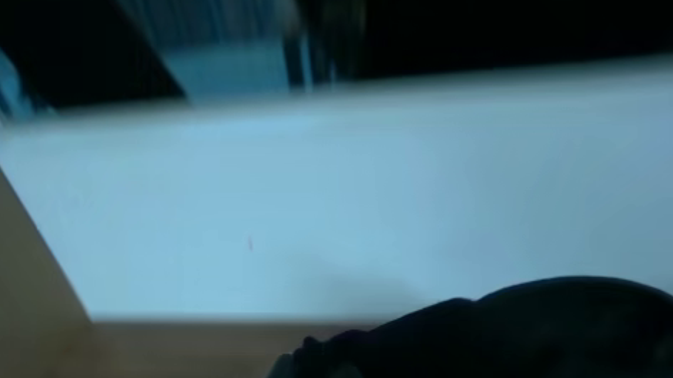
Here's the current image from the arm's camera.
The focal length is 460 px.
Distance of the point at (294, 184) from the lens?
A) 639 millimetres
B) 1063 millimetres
A
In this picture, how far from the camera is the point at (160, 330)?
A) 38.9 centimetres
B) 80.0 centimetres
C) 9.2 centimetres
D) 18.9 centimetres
B
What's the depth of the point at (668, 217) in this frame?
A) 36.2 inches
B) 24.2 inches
B
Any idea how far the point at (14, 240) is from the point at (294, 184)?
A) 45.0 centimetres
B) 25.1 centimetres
A
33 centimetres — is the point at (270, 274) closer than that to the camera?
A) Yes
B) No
B
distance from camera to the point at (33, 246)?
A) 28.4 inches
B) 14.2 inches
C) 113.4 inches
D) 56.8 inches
A
